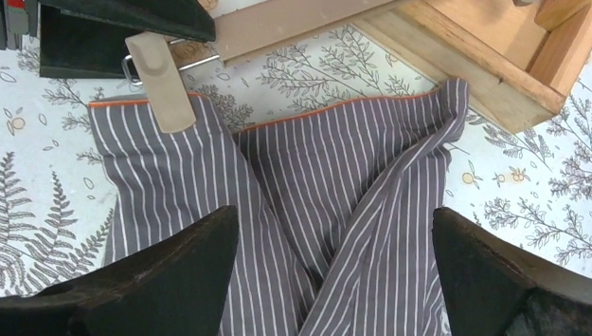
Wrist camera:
Tell me the distance from the camera to the spot at 357,217. I need it in centimetres. Digits only.
26.2
The spot at 41,72 is less than 40 cm from camera, true? True or false?
True
depth of the spot at 589,293
I need it in centimetres. Digits only.
6.6
